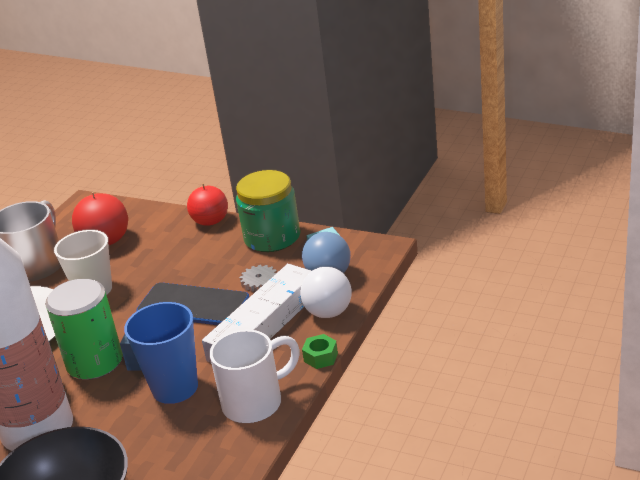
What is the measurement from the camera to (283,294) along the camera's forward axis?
1.36 m

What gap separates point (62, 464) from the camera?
1.17 meters

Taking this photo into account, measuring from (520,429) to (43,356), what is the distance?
1345 millimetres

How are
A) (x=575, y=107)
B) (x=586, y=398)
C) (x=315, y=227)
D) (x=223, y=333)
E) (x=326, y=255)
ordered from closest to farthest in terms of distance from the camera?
(x=223, y=333) → (x=326, y=255) → (x=315, y=227) → (x=586, y=398) → (x=575, y=107)

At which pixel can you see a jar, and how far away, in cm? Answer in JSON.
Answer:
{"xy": [267, 211], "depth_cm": 147.1}

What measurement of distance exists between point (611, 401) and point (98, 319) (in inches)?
54.98

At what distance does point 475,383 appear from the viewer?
94.56 inches

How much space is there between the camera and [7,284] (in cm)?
111.0

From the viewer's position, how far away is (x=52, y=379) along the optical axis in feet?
3.94

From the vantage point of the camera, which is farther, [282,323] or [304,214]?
[304,214]

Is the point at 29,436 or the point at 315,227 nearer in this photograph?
the point at 29,436

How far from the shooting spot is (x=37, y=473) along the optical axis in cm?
116.3

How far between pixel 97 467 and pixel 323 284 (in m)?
0.36

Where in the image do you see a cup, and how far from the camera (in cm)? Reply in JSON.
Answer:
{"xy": [167, 357], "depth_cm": 121.3}

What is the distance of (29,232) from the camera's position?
1.49 m

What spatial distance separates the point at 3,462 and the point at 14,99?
3.16 meters

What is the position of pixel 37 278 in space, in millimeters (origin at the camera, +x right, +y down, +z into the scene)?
(-413, 56, 1524)

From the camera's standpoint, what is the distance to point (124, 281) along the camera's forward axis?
4.909ft

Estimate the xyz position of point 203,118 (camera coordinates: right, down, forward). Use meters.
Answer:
(-0.418, -0.435, 3.737)
